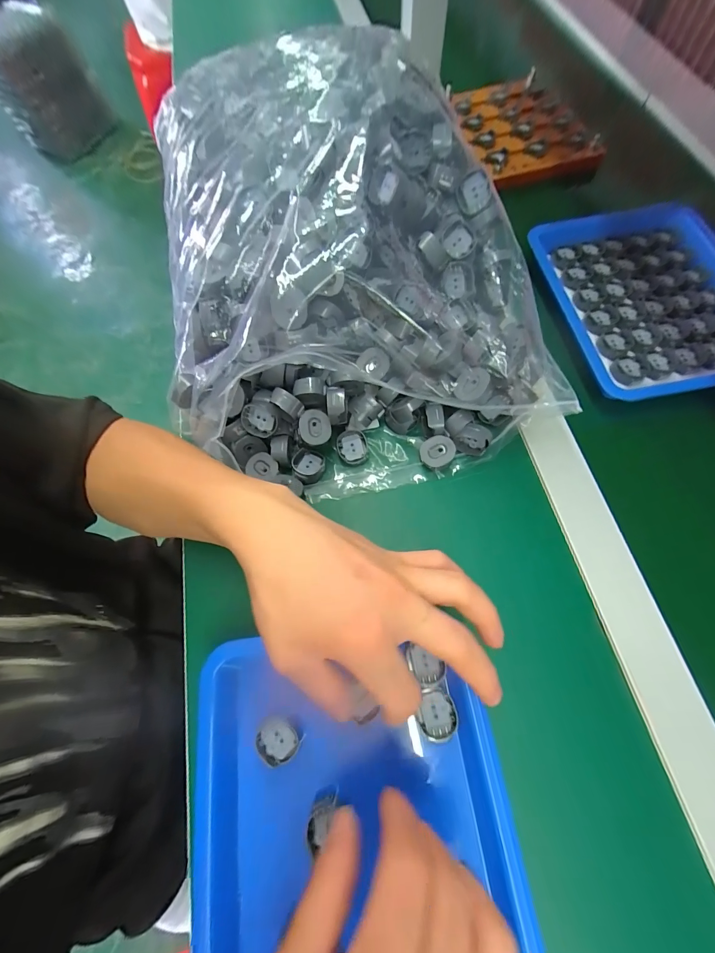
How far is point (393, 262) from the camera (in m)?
0.224
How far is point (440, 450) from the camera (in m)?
0.285
